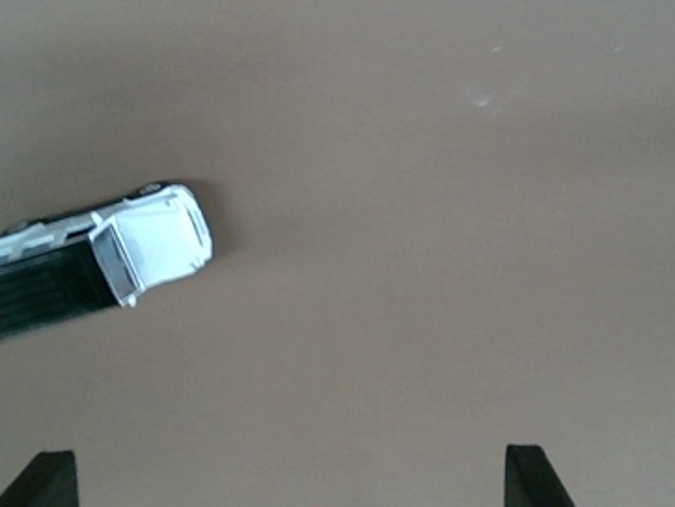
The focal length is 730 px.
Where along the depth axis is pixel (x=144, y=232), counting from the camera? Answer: About 39.6 centimeters from the camera.
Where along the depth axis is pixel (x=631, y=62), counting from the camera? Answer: About 40.3 centimeters from the camera.
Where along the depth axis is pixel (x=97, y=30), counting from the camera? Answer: About 37.7 centimeters from the camera.
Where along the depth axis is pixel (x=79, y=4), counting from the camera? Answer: About 37.0 centimeters from the camera.
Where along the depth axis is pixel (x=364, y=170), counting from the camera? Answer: About 42.0 centimeters from the camera.
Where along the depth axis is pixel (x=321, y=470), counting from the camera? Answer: About 51.1 centimeters from the camera.
